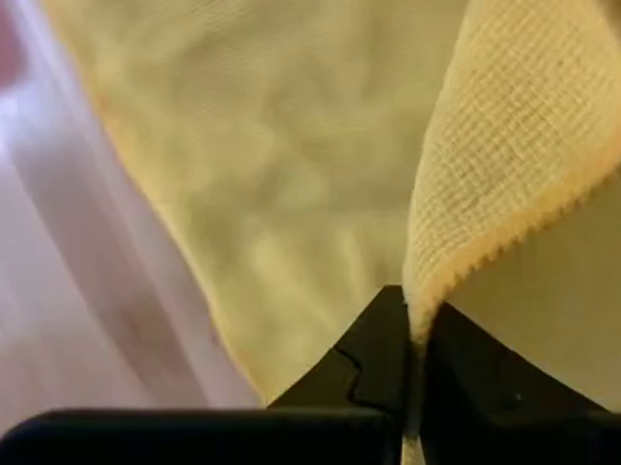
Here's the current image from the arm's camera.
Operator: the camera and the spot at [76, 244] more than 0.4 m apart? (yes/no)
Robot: No.
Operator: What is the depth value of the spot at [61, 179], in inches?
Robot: Approximately 8.5 in.
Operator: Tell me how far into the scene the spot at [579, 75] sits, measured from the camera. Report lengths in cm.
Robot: Approximately 9.7 cm.
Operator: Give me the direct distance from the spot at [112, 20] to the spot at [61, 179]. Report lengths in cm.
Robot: Approximately 7.3 cm.
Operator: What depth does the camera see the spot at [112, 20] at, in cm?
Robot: Approximately 17.4 cm.
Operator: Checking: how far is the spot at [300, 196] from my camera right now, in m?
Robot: Approximately 0.168 m.
